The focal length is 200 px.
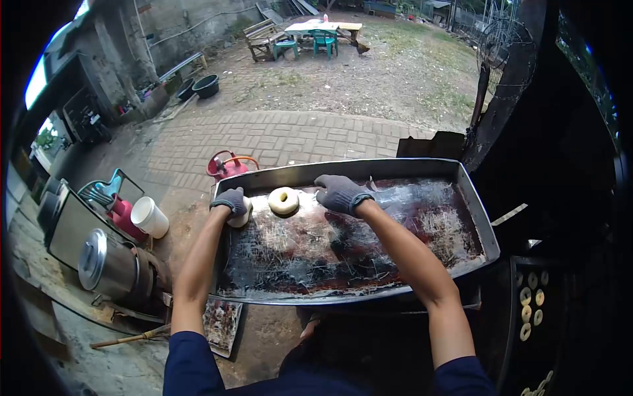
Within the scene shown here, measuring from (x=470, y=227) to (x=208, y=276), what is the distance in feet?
2.335

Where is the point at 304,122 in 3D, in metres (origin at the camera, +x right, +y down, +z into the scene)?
(-0.157, -0.967, 2.322)

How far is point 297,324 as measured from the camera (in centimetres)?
122.5

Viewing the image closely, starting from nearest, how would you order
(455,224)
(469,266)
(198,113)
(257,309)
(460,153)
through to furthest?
(469,266) → (455,224) → (460,153) → (257,309) → (198,113)

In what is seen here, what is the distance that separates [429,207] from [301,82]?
3255mm

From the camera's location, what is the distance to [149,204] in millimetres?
1386

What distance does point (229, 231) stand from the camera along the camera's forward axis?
0.550 meters

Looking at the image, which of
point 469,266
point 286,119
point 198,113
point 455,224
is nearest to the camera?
point 469,266

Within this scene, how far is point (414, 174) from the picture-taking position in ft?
1.980

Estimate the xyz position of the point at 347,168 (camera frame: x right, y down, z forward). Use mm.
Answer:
(90, -106, 611)

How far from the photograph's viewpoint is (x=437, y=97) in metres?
2.623

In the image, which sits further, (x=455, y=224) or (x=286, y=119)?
(x=286, y=119)

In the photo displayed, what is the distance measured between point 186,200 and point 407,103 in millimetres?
3130

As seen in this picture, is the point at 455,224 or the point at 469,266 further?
the point at 455,224

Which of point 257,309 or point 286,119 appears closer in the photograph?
point 257,309

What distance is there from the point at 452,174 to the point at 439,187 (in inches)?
3.39

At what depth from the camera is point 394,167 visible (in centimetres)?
60.1

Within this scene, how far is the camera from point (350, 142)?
2068 mm

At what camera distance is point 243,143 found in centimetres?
218.5

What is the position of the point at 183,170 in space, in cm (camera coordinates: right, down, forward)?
(-165.0, -39.6, 207.4)

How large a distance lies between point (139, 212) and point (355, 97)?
301.0 centimetres

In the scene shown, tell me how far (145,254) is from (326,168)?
159.1 centimetres

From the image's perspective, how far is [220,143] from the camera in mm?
2329
